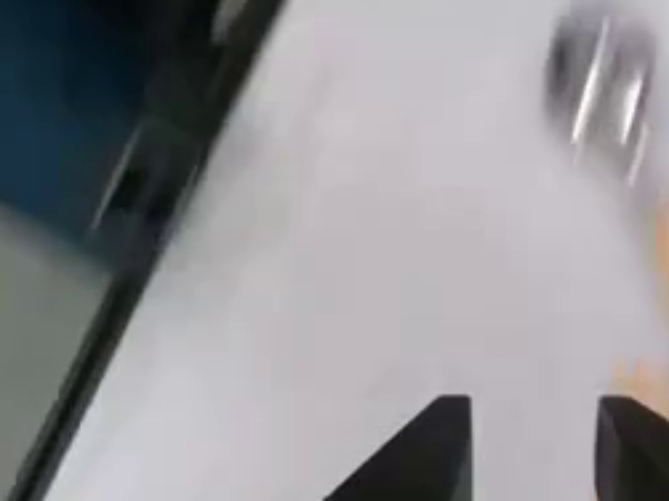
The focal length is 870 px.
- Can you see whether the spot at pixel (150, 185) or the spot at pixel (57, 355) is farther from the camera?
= spot at pixel (57, 355)
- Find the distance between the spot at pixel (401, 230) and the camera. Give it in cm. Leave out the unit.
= 38.3
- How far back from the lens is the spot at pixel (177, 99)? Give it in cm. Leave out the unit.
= 42.1
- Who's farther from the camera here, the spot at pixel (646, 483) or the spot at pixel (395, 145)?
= spot at pixel (395, 145)
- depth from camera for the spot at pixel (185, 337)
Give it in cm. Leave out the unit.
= 42.0
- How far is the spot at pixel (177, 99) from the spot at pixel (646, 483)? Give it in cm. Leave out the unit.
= 36.7
